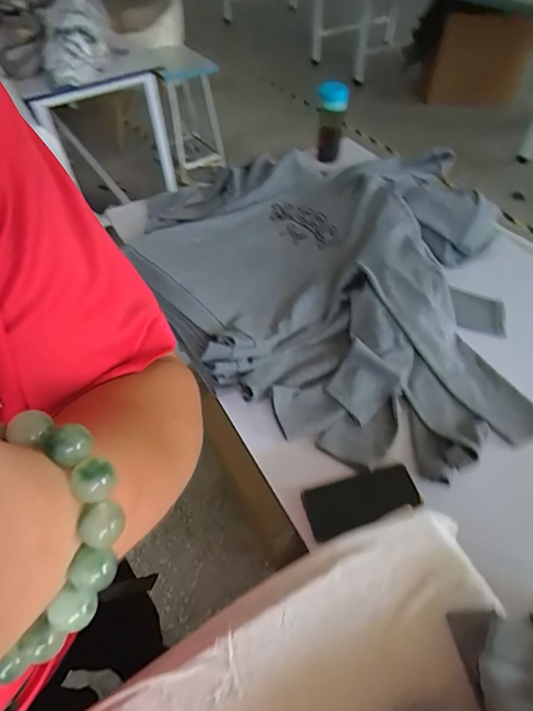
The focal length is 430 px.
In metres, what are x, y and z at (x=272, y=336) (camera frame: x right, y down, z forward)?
(0.011, -0.036, 0.801)

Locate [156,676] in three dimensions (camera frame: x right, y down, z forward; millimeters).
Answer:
(-107, 312, 419)

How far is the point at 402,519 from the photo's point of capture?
49.5 centimetres

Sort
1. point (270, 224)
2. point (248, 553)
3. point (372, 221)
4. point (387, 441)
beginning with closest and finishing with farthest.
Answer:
point (387, 441) < point (372, 221) < point (270, 224) < point (248, 553)

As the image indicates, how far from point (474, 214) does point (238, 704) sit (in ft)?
2.873

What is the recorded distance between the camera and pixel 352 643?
43.1 cm

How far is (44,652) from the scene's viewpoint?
0.117 metres

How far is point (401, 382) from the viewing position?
2.450ft

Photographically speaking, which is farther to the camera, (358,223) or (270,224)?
(270,224)

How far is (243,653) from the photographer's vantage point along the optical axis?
16.96 inches

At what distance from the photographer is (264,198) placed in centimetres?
108.6

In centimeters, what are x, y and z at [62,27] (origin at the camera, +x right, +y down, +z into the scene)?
(-81.5, -130.9, 172.3)

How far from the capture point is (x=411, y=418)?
71.3 centimetres

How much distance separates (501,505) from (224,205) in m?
1.011

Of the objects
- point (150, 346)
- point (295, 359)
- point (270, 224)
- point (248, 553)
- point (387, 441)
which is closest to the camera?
point (150, 346)

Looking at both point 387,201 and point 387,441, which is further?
point 387,201

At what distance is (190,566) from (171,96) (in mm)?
2459

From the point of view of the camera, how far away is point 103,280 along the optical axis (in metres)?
0.264

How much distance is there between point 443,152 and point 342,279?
0.487 metres

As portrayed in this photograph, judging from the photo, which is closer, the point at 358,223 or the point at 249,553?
the point at 358,223

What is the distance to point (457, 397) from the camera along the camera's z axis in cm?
74.0

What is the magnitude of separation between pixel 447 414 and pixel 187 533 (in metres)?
0.946

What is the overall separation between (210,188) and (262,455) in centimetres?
84.0
